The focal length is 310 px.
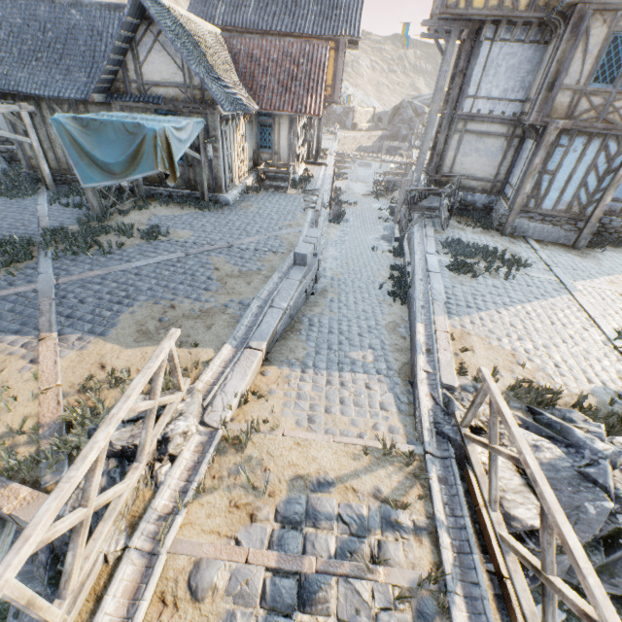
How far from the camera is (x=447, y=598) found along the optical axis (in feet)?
9.89

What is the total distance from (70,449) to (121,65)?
1330cm

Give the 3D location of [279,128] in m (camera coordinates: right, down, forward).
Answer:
(-1.64, -9.45, 16.12)

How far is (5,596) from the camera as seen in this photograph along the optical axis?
2180 millimetres

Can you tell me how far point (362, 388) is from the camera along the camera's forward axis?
18.9 ft

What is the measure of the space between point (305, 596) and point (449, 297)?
23.7 ft

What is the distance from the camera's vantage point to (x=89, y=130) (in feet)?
30.0

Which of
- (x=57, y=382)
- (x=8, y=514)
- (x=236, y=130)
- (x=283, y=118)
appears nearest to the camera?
(x=8, y=514)

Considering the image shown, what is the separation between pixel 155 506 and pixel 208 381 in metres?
2.05

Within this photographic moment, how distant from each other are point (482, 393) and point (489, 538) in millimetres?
1638

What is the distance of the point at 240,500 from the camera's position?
3766 millimetres

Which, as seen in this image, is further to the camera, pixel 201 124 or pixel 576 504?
pixel 201 124

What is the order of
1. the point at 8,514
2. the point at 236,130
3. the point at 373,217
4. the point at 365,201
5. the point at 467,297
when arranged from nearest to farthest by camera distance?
the point at 8,514
the point at 467,297
the point at 236,130
the point at 373,217
the point at 365,201

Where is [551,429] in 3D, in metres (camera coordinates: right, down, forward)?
(3.81, 1.87, 4.92)

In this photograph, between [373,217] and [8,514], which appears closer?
[8,514]

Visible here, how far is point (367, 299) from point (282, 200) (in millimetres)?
7472

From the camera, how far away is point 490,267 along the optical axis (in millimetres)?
9742

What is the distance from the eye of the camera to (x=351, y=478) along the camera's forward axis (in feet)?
13.4

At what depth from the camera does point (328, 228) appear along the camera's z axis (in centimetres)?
2062

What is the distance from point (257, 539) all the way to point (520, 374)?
5563mm

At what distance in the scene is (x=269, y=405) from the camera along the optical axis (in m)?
5.12

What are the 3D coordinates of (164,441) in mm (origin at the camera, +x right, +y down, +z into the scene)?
(-1900, 1698, 4039)

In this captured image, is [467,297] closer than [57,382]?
No
